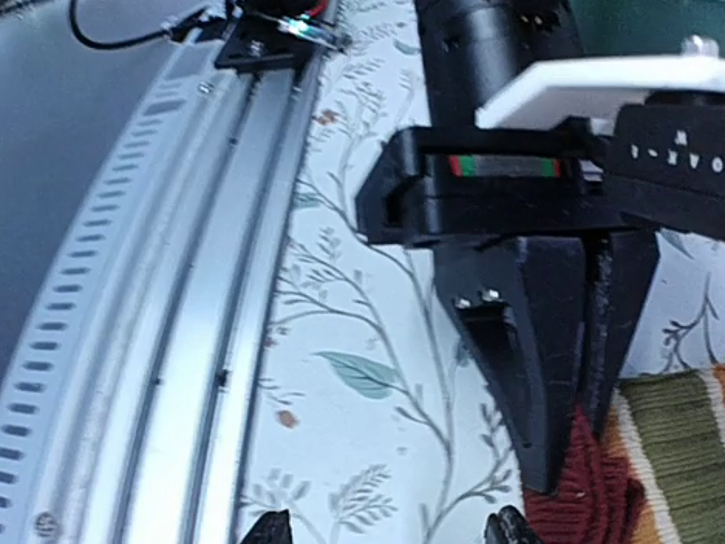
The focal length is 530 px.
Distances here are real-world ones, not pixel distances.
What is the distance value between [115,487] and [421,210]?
0.155 meters

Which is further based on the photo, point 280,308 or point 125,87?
point 125,87

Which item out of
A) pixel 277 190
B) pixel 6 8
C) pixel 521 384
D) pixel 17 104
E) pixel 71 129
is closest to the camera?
pixel 521 384

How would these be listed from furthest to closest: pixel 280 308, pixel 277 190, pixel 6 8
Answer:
pixel 6 8 → pixel 277 190 → pixel 280 308

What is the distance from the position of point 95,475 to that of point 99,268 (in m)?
0.109

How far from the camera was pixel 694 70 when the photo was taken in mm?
68

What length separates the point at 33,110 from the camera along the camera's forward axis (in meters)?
0.369

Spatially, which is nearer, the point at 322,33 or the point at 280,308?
the point at 280,308

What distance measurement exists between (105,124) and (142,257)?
0.145 metres

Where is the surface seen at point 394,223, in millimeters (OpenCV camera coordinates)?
(9, -14, 152)

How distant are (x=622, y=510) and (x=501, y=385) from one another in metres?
0.056

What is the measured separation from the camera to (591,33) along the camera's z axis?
0.793 feet

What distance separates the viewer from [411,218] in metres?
0.128

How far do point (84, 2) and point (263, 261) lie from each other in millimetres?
538

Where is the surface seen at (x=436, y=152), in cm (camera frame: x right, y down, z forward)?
(1.8, -2.9, 12.4)

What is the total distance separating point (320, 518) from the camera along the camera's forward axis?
16.4 cm

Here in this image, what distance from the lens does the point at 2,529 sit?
0.534 feet

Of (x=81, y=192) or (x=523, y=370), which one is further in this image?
(x=81, y=192)

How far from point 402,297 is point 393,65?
0.609 ft

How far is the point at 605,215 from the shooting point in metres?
0.128

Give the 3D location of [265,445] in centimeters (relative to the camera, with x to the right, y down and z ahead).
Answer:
(-3.6, 6.3, 18.2)

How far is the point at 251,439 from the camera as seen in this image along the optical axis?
184 mm

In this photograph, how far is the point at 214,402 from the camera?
0.640 feet
